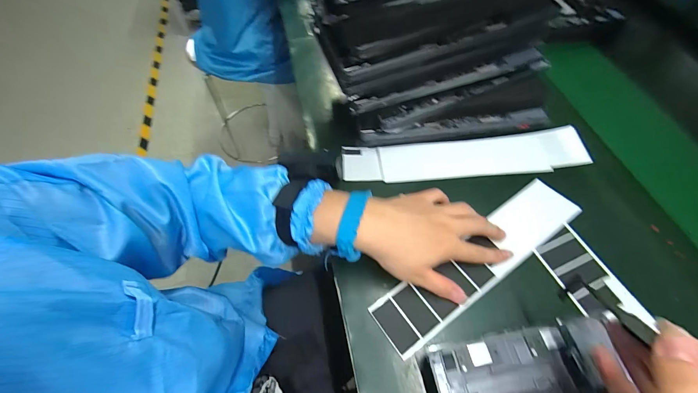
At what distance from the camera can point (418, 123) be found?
40.7cm

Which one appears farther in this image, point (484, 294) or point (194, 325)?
point (484, 294)

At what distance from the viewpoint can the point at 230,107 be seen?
1.55m

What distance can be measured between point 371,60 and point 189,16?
183.2 cm

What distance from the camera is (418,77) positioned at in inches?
14.45

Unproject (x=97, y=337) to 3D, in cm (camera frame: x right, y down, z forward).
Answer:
(-15.6, 8.8, 19.2)

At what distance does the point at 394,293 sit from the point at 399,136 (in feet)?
0.65

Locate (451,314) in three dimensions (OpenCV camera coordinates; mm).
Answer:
(105, 120, 315)

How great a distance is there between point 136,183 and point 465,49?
367 mm

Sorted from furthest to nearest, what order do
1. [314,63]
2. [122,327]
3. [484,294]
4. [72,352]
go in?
[314,63]
[484,294]
[122,327]
[72,352]

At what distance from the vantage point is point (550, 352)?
0.896 ft

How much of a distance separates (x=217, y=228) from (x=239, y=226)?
0.102 feet

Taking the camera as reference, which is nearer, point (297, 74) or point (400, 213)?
point (400, 213)

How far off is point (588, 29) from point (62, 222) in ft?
2.44

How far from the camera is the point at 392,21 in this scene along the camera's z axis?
288 mm

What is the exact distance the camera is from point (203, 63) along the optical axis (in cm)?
99.2

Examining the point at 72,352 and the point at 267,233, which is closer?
the point at 72,352

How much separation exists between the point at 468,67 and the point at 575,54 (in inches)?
12.67

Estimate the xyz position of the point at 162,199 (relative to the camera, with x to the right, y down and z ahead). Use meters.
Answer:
(-0.180, 0.002, 0.298)

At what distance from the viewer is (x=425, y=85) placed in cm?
38.0

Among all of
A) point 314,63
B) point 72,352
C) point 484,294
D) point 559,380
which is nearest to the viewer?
point 72,352

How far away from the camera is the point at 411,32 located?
1.001 feet

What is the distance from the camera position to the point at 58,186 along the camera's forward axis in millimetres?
243
